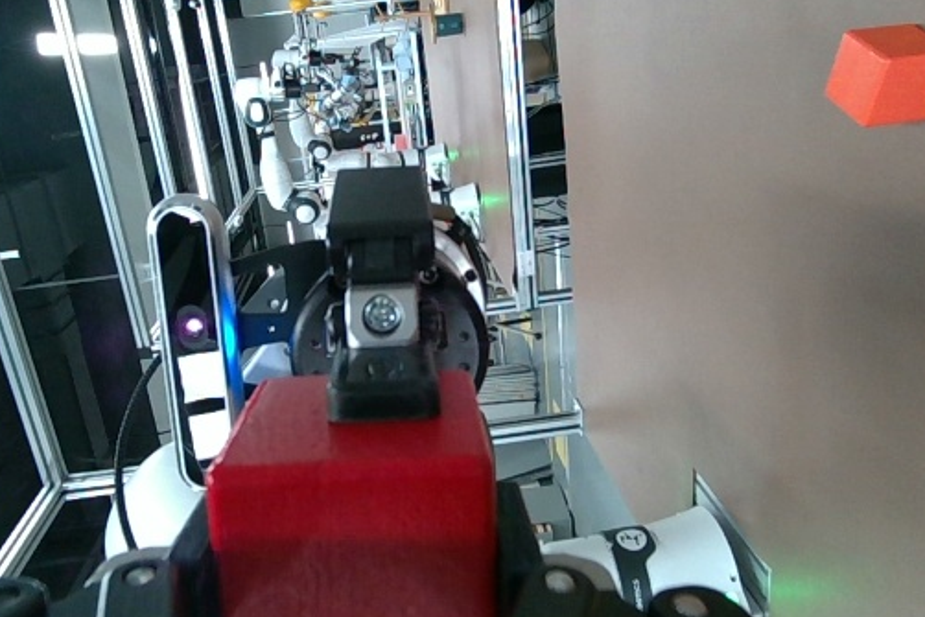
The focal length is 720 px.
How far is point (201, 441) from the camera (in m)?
0.313
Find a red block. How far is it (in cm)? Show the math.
Location: (354, 529)
Edges: (212, 541), (494, 531)
Span in the image = √((494 - 212)² + (541 - 531)²) = 282 px
Physical span ≈ 4.9 cm
Distance = focal length × physical span / span in the image = 720 × 4.9 / 282 = 12.5 cm
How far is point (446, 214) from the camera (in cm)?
33.3
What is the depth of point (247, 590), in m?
0.123
